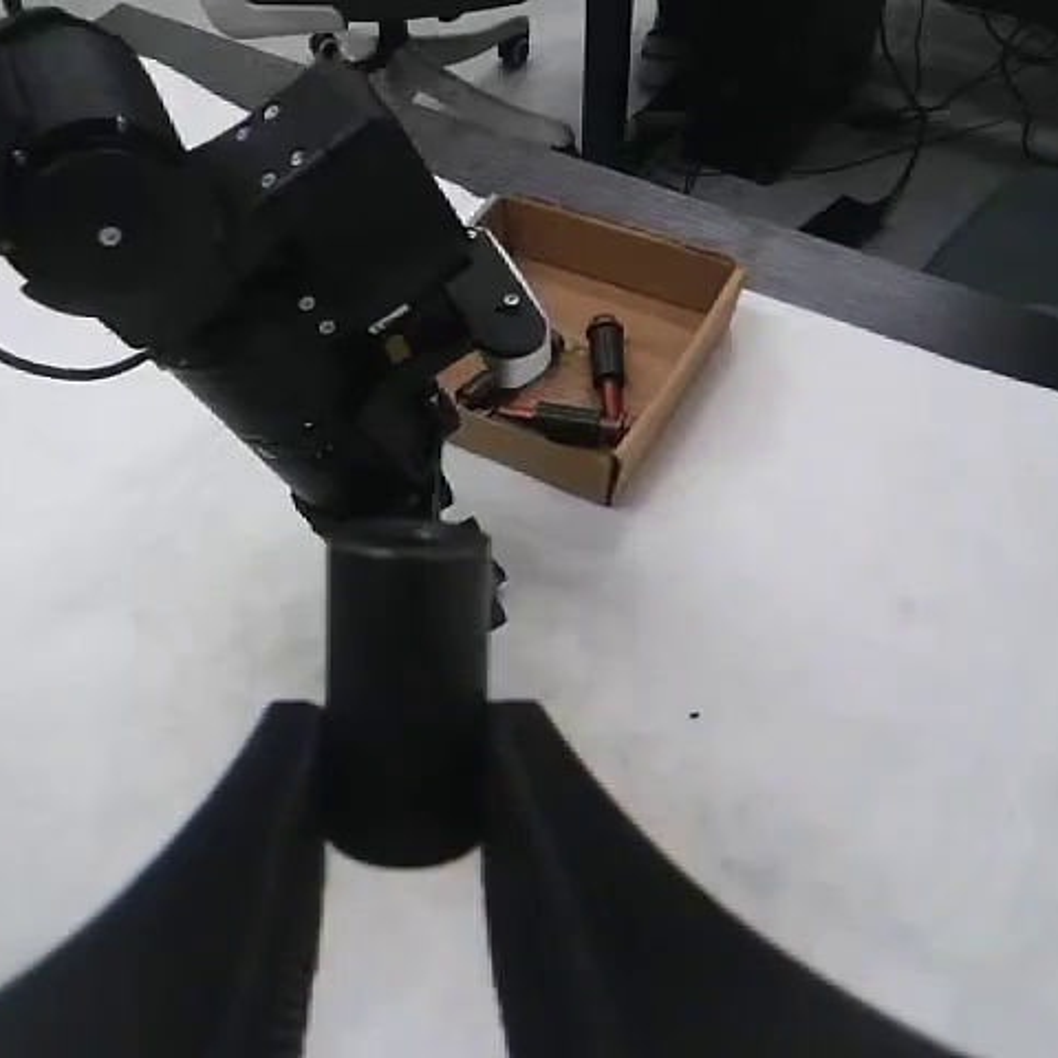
Width-wise, the black sleeve at pixel (404, 682) comes in at 1.7 cm.
The distance from the camera to the cardboard box at pixel (679, 375) is 54.0 cm.
Measured end to end, the black sleeve at pixel (404, 682) is approximately 3.6 cm.
The vector from the black sleeve at pixel (404, 682) to the cardboard box at pixel (679, 375) has a length of 45.5 cm.
